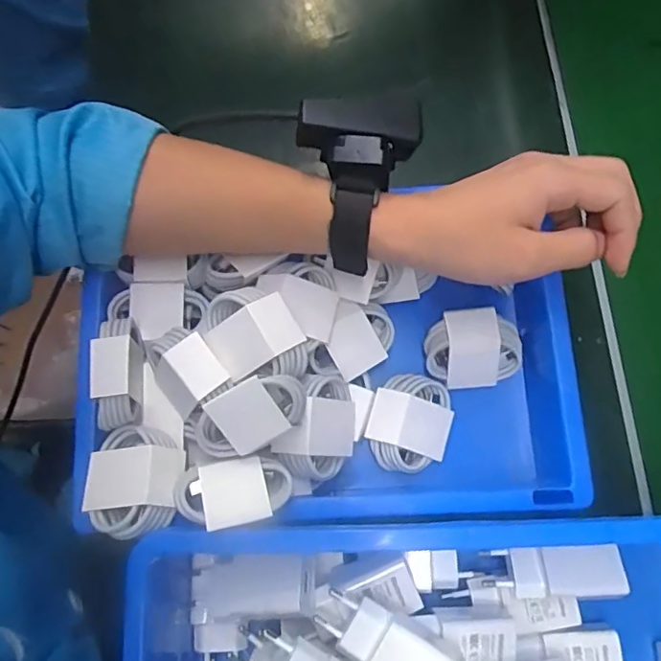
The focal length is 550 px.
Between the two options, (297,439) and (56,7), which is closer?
(297,439)

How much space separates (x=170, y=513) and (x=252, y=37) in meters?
0.490

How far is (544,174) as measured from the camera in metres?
0.281

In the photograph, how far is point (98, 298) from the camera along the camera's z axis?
1.201 feet

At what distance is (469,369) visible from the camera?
1.249 feet

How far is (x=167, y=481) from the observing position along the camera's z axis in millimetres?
315

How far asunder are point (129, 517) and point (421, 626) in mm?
180

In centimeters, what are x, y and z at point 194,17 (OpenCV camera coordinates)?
(-13.7, -31.6, 55.3)

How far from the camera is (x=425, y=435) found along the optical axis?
368mm

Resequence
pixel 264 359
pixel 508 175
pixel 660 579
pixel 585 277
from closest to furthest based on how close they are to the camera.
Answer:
pixel 508 175, pixel 264 359, pixel 660 579, pixel 585 277

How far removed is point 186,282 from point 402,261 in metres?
0.148

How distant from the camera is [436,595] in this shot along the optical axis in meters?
0.355

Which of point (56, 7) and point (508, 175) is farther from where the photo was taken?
point (56, 7)

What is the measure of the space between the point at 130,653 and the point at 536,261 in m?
0.294

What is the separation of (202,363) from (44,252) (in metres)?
0.112

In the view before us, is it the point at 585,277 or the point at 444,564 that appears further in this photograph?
the point at 585,277

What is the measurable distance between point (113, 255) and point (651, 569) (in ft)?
1.299

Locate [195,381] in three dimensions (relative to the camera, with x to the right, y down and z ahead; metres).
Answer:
(-0.079, 0.030, 0.320)

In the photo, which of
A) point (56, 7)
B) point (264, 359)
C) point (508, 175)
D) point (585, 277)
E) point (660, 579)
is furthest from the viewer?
point (56, 7)

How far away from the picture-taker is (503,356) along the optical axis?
0.380 meters

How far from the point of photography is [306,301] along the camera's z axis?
35.0cm

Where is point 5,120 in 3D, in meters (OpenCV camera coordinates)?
(-0.181, -0.117, 0.305)

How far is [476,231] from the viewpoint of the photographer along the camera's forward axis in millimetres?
290
